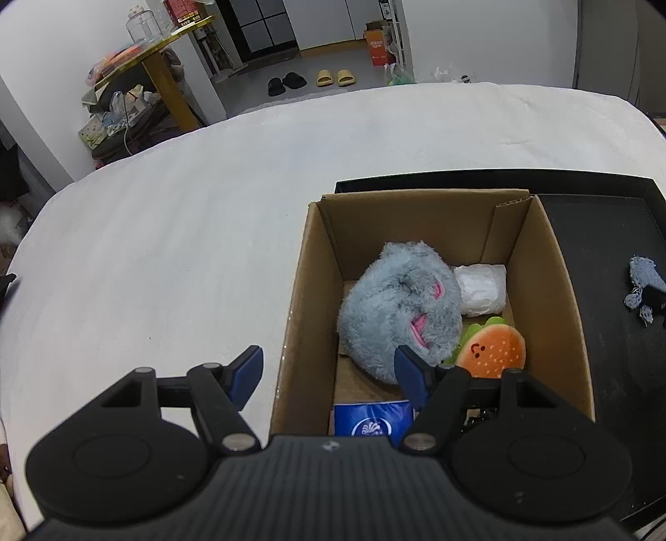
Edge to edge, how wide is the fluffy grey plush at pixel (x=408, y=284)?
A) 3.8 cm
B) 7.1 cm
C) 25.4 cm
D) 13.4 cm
B) 7.1 cm
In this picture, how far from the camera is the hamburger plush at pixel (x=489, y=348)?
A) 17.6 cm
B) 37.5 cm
A) 17.6 cm
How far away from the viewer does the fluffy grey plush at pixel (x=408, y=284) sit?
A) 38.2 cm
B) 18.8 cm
B) 18.8 cm
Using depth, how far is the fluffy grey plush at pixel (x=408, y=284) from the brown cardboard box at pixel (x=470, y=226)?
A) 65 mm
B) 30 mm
A) 65 mm
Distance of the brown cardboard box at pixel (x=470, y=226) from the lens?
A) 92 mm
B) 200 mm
B) 200 mm
